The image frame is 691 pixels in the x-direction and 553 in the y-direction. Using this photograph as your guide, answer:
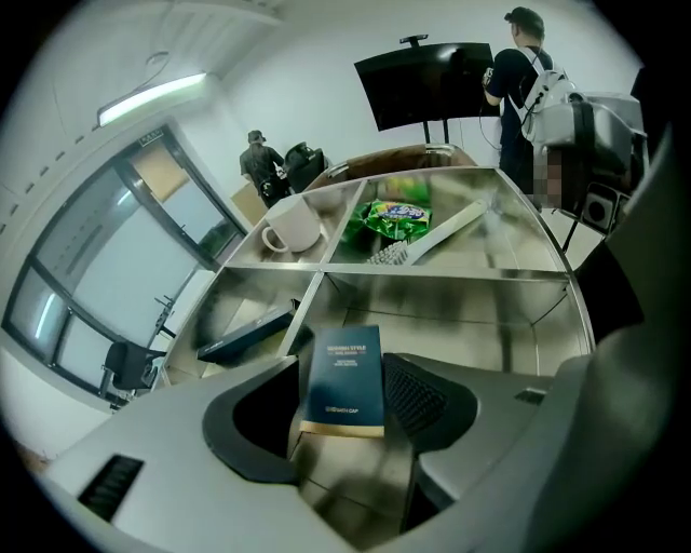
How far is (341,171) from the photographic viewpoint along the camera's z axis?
54.1cm

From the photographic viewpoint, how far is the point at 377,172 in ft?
1.71

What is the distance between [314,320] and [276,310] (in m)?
0.09

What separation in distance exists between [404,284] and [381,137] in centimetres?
261.7

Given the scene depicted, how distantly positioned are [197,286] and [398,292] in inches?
101.05

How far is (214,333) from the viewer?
25.5cm

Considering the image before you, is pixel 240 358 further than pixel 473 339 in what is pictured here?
Yes

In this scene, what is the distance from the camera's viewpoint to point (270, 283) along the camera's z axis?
0.824ft

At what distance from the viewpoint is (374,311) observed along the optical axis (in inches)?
7.67

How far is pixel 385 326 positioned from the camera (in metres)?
0.18

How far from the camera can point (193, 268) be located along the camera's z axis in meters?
2.01

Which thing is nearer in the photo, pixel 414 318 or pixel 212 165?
pixel 414 318

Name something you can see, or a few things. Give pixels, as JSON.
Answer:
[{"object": "dark blue box", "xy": [343, 372]}]

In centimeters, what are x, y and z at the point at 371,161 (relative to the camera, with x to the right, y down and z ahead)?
(9.5, -39.2, 49.8)

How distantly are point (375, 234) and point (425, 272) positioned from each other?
0.17 m

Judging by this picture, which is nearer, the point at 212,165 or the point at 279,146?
the point at 212,165

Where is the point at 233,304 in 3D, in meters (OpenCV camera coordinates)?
(-0.227, 0.061, 0.294)

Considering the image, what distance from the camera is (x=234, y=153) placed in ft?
6.73
